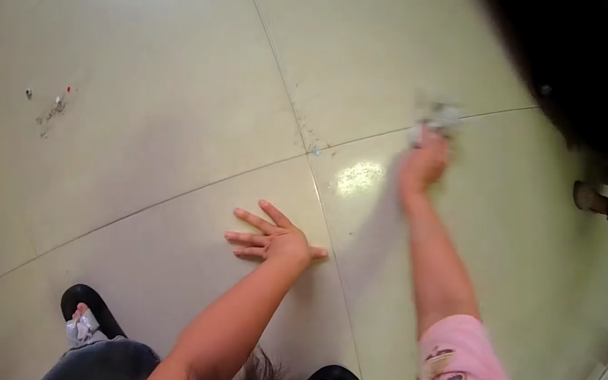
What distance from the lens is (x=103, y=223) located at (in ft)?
1.357

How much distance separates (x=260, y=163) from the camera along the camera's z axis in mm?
438

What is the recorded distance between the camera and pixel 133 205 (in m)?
0.420

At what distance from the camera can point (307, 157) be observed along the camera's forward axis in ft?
1.471

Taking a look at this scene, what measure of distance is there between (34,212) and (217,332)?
50.3 centimetres

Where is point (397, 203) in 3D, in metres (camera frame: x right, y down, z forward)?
(0.161, 0.020, 0.465)

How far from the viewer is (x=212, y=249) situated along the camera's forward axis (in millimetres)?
438

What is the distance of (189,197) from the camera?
430 mm

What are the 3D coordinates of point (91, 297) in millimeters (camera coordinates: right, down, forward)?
(-402, 191, 390)

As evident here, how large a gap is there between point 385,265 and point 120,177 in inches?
19.34

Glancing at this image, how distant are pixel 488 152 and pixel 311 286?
1.442 ft

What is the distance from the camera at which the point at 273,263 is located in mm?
338

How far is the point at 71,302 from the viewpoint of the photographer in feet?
1.214

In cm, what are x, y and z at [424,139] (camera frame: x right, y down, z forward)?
(21.0, -9.3, 45.3)

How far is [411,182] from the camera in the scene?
16.86 inches
